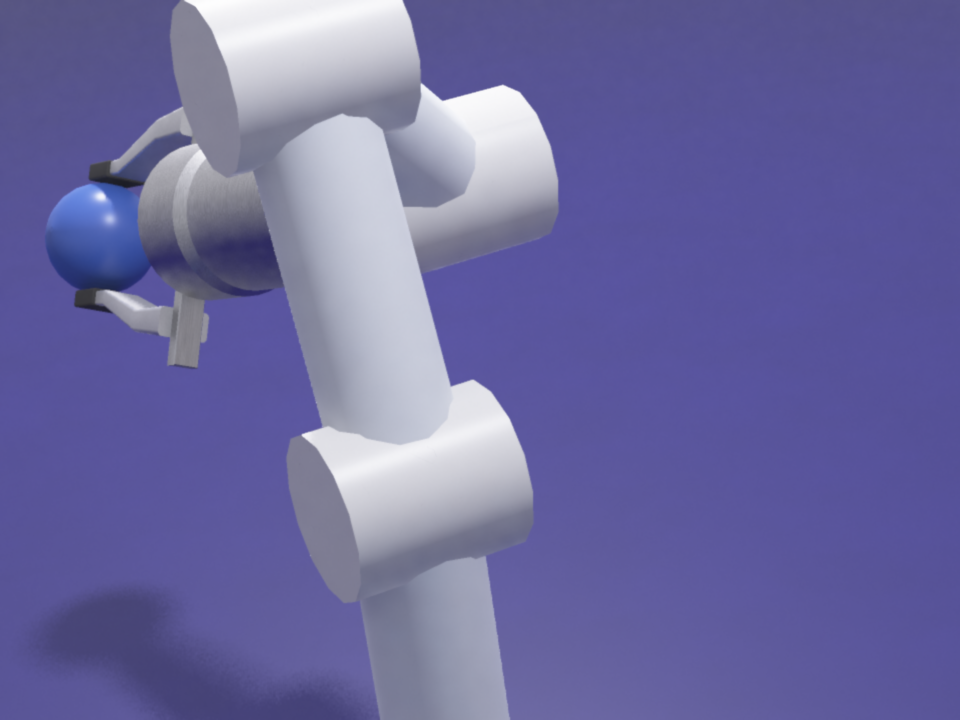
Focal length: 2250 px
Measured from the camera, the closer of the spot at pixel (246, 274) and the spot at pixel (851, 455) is the spot at pixel (246, 274).
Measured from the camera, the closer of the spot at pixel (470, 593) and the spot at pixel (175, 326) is the spot at pixel (470, 593).
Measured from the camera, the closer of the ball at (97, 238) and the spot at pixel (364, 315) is the spot at pixel (364, 315).
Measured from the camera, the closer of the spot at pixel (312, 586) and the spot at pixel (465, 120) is the spot at pixel (465, 120).
